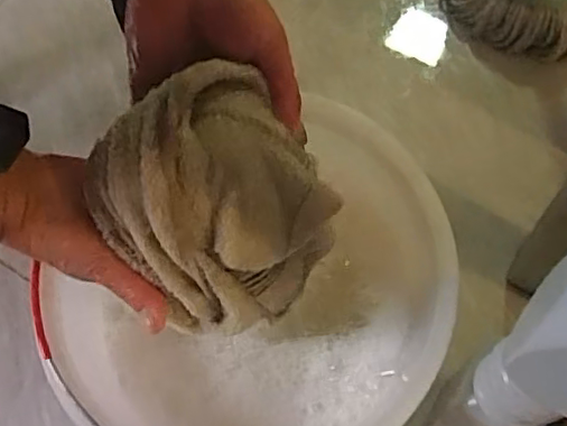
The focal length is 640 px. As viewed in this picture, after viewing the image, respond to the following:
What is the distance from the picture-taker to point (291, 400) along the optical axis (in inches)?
18.53

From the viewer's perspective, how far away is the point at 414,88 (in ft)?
2.46

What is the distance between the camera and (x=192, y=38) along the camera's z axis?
34.8 cm

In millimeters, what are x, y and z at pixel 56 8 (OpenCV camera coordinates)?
(-288, -259, 809)

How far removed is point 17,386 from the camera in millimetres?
618

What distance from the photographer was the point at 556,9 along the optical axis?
700mm

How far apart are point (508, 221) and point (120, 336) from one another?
1.322 ft

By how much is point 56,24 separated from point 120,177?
1.856 ft

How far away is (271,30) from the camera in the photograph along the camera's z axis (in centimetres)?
34.4

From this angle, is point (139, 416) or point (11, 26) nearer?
point (139, 416)

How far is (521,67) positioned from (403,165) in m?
0.35

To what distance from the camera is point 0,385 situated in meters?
0.62

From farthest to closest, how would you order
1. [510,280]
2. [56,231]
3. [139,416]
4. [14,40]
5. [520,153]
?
[14,40]
[520,153]
[510,280]
[139,416]
[56,231]

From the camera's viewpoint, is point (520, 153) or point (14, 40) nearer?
point (520, 153)

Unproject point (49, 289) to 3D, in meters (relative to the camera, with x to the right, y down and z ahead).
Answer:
(-0.163, 0.054, 0.445)

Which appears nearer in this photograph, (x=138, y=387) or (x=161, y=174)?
(x=161, y=174)

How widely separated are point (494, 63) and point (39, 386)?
60.6cm

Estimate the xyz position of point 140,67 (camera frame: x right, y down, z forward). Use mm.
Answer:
(-80, -81, 356)

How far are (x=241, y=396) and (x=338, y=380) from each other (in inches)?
2.89

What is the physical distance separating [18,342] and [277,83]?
436 millimetres

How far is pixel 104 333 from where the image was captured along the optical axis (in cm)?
51.0

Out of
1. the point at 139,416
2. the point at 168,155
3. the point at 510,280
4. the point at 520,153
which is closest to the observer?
the point at 168,155

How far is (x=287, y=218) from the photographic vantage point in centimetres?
34.7
